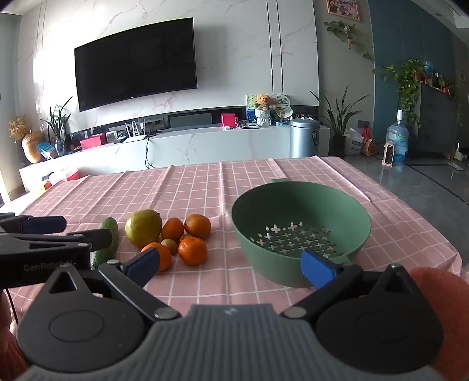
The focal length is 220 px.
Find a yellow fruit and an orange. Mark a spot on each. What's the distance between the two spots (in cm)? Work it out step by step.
Yellow fruit: pixel (142, 229), depth: about 32.9 cm
Orange: pixel (193, 251), depth: about 30.1 cm
Offset in the image plane: about 9.2 cm
Depth offset = 32.9 - 30.1 = 2.8 cm
Distance = sqrt(offset in the image plane^2 + depth offset^2) = sqrt(9.2^2 + 2.8^2) = 9.6 cm
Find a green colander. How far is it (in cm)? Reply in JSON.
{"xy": [279, 219], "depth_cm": 37.4}
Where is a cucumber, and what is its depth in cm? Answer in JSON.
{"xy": [100, 257], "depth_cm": 28.0}
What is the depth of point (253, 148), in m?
1.855
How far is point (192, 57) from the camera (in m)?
1.573
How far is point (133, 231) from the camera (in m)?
0.327
